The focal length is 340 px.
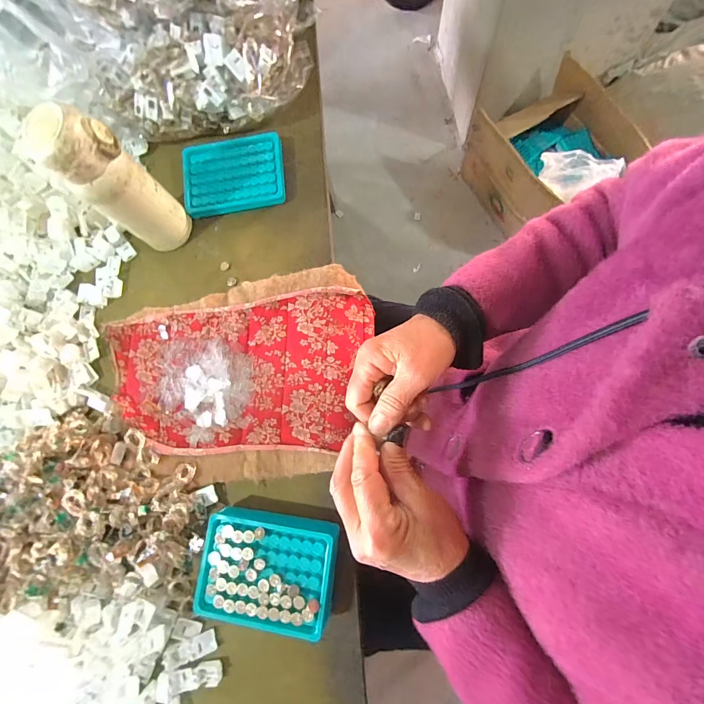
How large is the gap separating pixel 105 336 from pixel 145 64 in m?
0.337

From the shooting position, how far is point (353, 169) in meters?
1.226

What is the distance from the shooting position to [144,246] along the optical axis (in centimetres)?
46.8

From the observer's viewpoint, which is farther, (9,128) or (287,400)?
(9,128)

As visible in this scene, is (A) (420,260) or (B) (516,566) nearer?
(B) (516,566)

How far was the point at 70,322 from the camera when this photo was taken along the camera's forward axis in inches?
17.44

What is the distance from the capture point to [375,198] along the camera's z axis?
48.28 inches

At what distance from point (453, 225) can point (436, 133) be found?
1.145 feet

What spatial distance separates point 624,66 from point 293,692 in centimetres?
153.8

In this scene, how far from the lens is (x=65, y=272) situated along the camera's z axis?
0.469 metres

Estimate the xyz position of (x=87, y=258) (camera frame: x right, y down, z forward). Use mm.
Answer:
(-356, -126, 464)

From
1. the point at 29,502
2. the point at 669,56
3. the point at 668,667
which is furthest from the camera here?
the point at 669,56

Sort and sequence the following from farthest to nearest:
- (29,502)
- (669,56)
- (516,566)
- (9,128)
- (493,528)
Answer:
(669,56)
(9,128)
(29,502)
(493,528)
(516,566)

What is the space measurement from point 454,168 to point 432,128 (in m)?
0.179

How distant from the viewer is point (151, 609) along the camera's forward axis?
0.356 m

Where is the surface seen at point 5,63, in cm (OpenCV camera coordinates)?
(-38.0, -31.6, 37.7)

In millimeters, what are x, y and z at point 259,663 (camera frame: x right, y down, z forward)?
(-97, 328, 362)

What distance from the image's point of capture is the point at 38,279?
45.2 centimetres

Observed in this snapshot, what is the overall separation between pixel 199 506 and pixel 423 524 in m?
0.263

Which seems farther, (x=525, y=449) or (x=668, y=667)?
(x=525, y=449)

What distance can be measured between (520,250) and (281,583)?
1.267 feet

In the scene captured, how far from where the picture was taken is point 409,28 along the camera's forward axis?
1341 millimetres

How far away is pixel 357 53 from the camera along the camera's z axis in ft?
4.395
